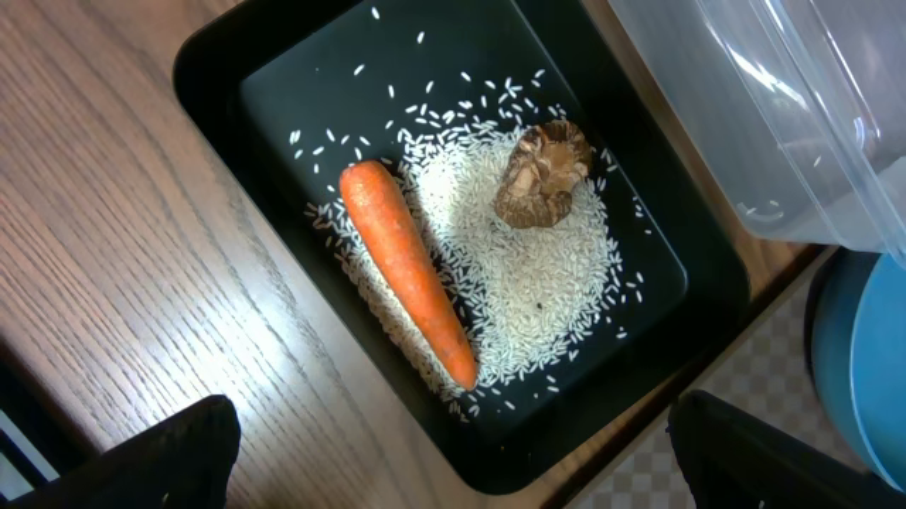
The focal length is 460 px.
How far to the side of the end effector does the small pale blue bowl at (x=859, y=311) lie?

The arm's lateral step to align the jaws with the small pale blue bowl at (x=859, y=311) is 8.7 inches right.

you need to point at the black tray at (x=265, y=82) - up or down in your camera picture?

In this camera frame, the fingers aim at the black tray at (x=265, y=82) once they move up.

how much left or right till im lined up with the black tray at (x=265, y=82)

For the fingers to line up with the black tray at (x=265, y=82), the hand should shift 4.0 inches left.

Determine whether the carrot at (x=373, y=197) is positioned to the right of the gripper in the frame.

no

